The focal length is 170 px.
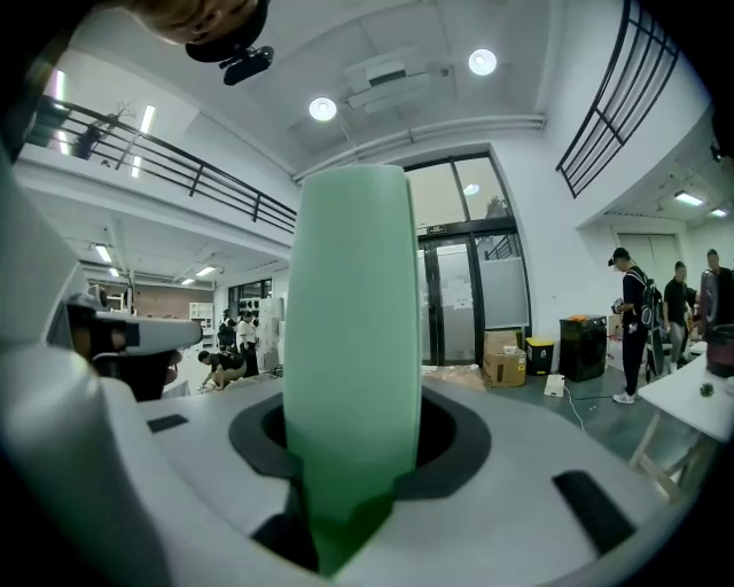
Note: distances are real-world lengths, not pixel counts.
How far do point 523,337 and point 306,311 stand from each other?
3477mm

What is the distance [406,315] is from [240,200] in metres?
3.62

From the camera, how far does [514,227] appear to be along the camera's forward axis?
2340 mm

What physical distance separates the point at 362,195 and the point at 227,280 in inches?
287.56

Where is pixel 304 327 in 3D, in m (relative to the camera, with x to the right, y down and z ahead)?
(-0.037, 0.022, 0.098)

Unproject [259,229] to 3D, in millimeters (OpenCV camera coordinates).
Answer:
(-1869, -1048, 2654)

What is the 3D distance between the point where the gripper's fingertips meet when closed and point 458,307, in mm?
3012

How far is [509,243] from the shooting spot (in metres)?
2.42

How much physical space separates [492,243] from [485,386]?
2.26 meters

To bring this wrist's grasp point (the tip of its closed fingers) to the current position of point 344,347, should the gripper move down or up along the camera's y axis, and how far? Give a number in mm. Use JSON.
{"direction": "up", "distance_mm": 20}

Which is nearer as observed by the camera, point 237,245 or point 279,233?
point 237,245

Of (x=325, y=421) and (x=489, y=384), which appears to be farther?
(x=489, y=384)

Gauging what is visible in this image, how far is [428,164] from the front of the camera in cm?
306.9

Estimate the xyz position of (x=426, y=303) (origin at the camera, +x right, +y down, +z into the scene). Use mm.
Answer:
(1026, 233, 2907)

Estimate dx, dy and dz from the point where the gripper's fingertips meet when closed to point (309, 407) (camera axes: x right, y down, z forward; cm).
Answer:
(-2.9, 2.0, -1.4)

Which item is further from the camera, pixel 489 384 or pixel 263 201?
pixel 263 201

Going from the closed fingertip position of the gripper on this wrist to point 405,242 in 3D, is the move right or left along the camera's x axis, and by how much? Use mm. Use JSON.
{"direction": "right", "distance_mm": 30}

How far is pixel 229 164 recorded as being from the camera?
221.7 cm

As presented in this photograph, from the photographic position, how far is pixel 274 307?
11.393 ft

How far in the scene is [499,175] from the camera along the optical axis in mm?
2442

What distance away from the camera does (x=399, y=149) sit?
2.96 metres

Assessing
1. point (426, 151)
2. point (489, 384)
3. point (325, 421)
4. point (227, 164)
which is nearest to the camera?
point (325, 421)

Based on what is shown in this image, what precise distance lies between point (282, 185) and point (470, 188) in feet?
13.12

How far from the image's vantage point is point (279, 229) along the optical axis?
10.725 ft

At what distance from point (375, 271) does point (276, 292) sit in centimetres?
457.7

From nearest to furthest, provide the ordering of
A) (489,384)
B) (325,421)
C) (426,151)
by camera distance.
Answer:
(325,421) < (489,384) < (426,151)

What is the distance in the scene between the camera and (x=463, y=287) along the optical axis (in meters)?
2.68
